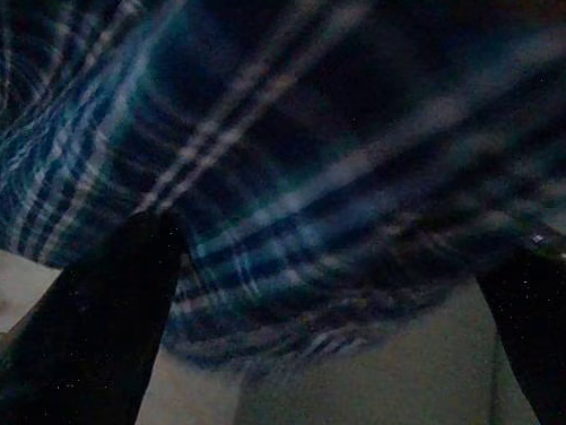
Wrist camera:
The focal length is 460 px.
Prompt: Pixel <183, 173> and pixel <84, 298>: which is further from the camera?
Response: pixel <183, 173>

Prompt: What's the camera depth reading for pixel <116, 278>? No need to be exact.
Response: 7 cm

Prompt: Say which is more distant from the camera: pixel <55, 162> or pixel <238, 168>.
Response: pixel <55, 162>

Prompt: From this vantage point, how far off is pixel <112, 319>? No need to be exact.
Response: 7 cm

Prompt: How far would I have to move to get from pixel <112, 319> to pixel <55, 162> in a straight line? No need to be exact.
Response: 5 cm

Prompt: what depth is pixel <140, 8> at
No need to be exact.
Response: 8 cm

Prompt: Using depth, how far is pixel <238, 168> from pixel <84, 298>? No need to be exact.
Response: 3 cm

